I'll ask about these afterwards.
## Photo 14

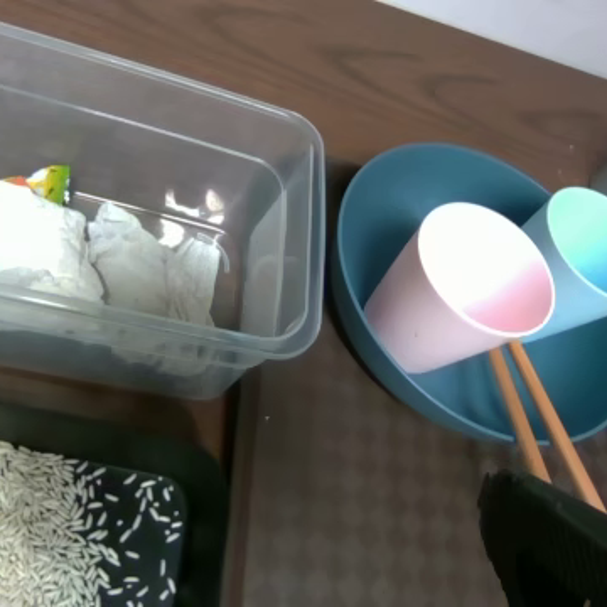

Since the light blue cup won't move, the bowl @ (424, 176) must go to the right in the image to meet it.
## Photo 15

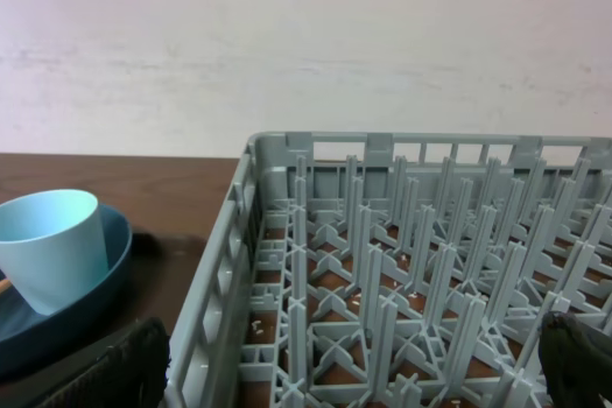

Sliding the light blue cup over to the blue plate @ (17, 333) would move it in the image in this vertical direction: down.
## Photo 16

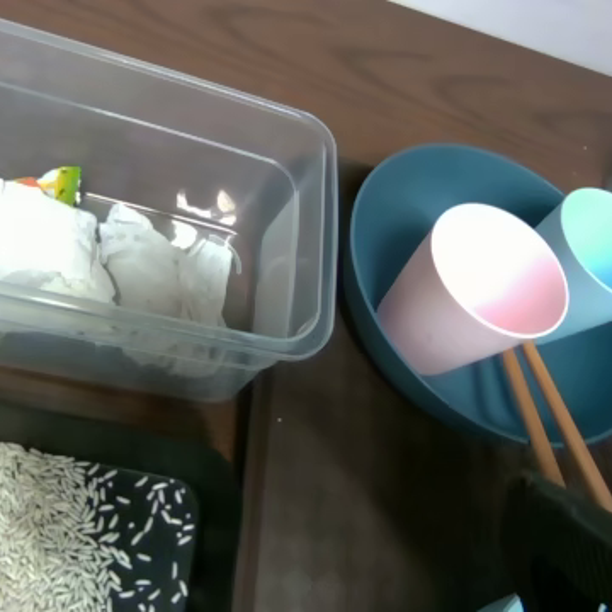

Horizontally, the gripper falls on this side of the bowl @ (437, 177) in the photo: left
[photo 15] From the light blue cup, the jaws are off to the right as seen in the photo.
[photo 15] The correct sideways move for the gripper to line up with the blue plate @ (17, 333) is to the left.
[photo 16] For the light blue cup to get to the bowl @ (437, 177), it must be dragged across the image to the left.
